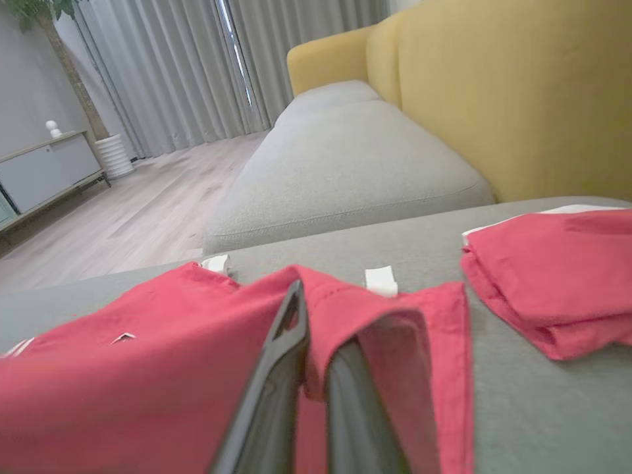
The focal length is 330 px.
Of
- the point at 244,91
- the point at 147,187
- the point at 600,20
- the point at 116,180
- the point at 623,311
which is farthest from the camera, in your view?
the point at 244,91

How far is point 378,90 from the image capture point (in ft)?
6.098

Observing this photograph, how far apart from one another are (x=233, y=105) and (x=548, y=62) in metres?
3.497

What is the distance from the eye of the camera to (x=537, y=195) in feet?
1.708

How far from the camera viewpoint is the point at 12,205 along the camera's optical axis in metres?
1.932

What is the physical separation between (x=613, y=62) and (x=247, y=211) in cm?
57.2

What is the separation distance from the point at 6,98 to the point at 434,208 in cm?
323.7

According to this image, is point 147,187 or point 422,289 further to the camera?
point 147,187

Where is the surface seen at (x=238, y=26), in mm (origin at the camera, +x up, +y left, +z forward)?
(2005, 737, 3191)

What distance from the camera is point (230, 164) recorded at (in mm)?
2539

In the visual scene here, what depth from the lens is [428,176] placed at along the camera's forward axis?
1.926 ft

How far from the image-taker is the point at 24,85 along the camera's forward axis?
2515mm

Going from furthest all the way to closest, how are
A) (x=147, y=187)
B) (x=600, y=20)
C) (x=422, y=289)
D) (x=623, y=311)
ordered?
(x=147, y=187)
(x=600, y=20)
(x=422, y=289)
(x=623, y=311)

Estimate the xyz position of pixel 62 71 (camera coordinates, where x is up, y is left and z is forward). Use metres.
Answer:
(1.508, 2.304, 2.925)

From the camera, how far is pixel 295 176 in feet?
2.257

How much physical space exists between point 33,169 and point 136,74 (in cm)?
180.2

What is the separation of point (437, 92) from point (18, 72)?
3.219 meters

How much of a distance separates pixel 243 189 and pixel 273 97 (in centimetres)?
306.9

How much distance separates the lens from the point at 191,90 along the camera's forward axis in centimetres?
347.2

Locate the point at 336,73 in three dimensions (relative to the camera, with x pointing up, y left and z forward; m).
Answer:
(1.221, -0.154, 2.521)

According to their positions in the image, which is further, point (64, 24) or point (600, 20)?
point (64, 24)

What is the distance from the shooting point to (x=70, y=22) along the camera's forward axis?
315.3 cm

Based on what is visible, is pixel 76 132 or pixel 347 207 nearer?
pixel 347 207
